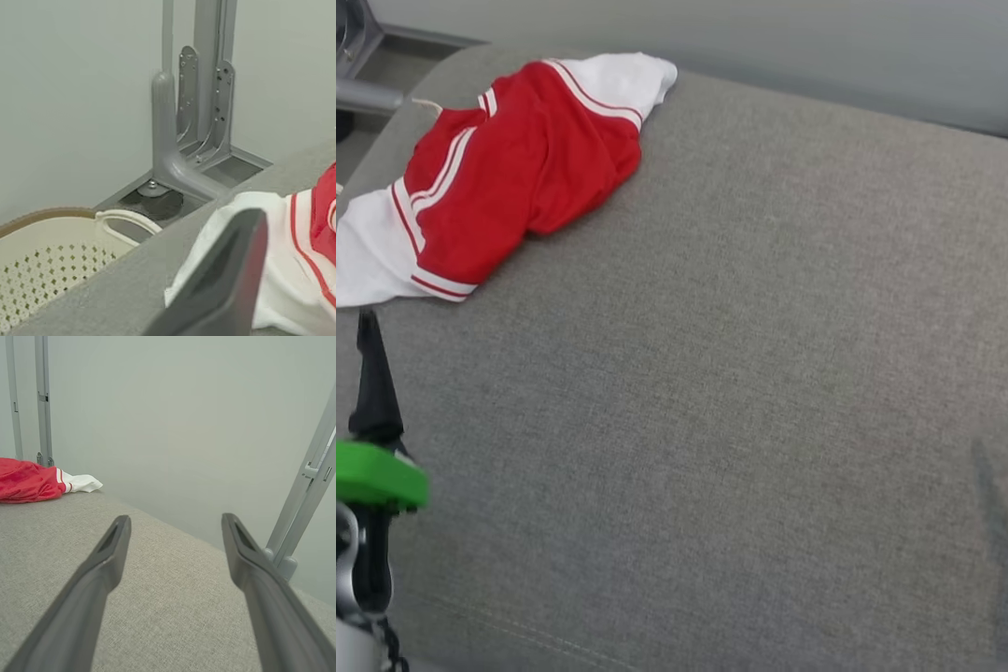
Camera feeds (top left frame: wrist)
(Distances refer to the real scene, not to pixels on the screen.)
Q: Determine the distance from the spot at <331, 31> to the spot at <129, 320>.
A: From the spot at <331, 31> to the spot at <129, 320> it is 0.557 m.
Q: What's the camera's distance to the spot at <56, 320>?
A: The depth of the spot at <56, 320> is 0.288 m.
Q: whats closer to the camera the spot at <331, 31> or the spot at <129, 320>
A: Of the two, the spot at <331, 31> and the spot at <129, 320>, the one nearest the camera is the spot at <129, 320>.
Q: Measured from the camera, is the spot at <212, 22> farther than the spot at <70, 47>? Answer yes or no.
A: Yes.
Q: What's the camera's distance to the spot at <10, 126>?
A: The spot at <10, 126> has a depth from the camera of 0.628 m.
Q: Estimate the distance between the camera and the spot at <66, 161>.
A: The distance from the camera to the spot at <66, 161> is 0.707 m.
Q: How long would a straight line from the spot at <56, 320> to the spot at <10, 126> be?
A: The distance from the spot at <56, 320> to the spot at <10, 126> is 0.373 m.
